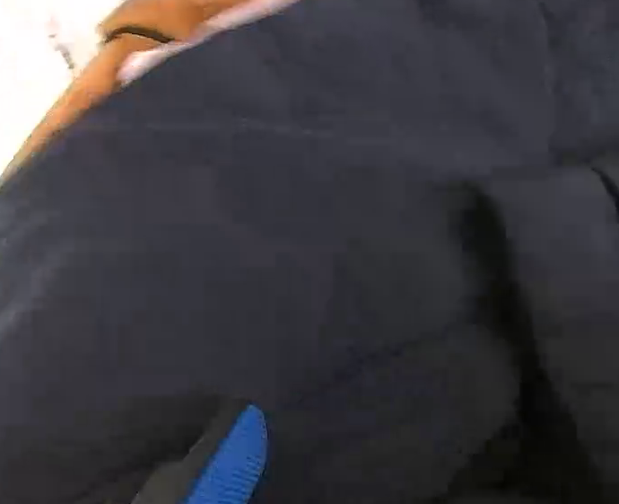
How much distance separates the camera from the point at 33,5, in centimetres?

57.8 cm

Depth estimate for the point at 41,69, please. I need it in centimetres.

65.7 cm

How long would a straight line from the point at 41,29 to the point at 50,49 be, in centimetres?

3.2 cm

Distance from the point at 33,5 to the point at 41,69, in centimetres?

9.8 cm

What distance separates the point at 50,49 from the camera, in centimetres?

62.7 cm

